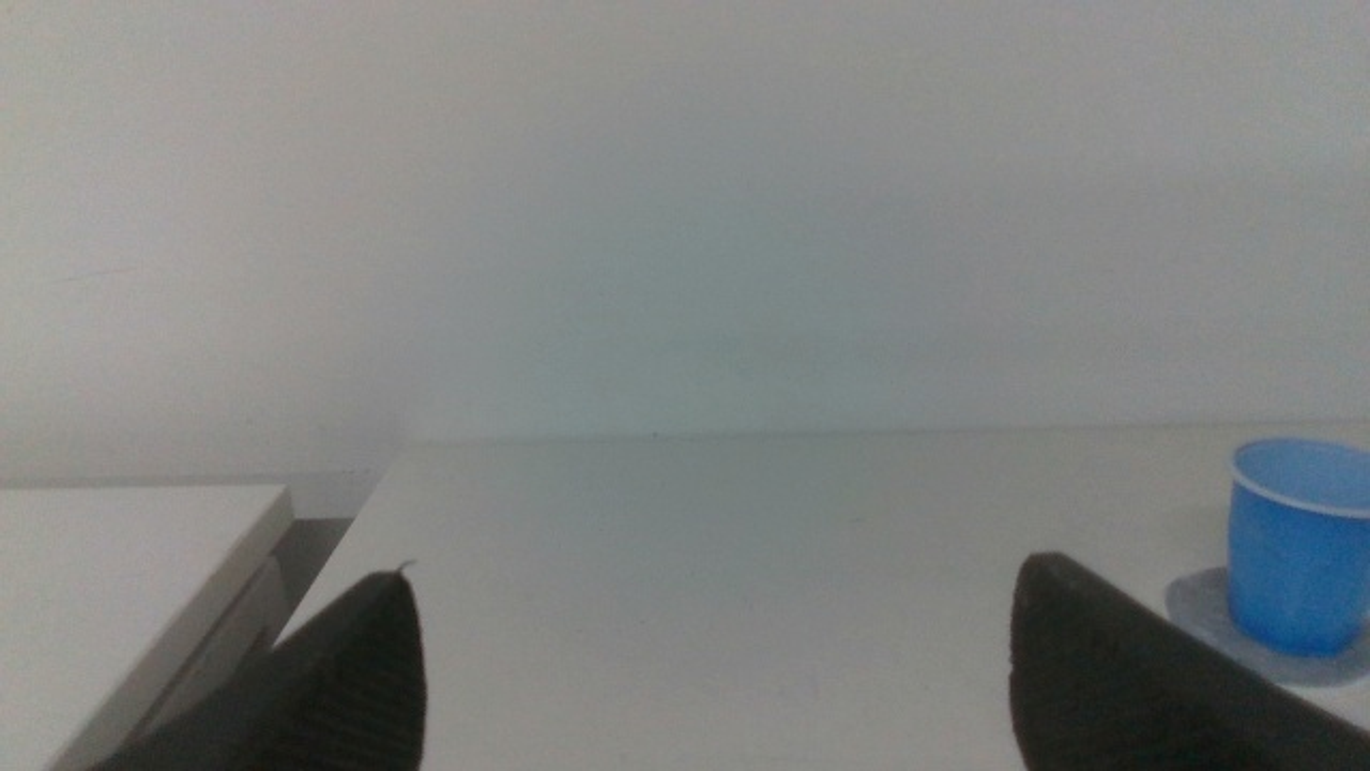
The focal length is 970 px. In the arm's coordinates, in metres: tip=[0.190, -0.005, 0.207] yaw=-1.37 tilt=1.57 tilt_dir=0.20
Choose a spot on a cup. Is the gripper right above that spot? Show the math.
Cup: pixel (1298, 547)
Where the gripper would land: below the image
Error right in the image ~ 0.241 m
Error up in the image ~ 0.234 m
Image right, in the arm's axes = (cos(yaw), sin(yaw)) = (cos(-1.37), sin(-1.37)) = (0.199, -0.980)
Image up, in the arm's axes = (-sin(yaw), cos(yaw)) = (0.980, 0.199)
Move = error right * image right + error up * image up = 0.241 * (0.199, -0.980) + 0.234 * (0.980, 0.199) = (0.277, -0.190) m
Target = tip + move = (0.190, -0.005) + (0.277, -0.190) = (0.467, -0.195) m
Length of the move = sqrt(0.277**2 + (-0.190)**2) = 0.336 m
Lined up (within 0.02 m)? 0.336 >= 0.02, so no
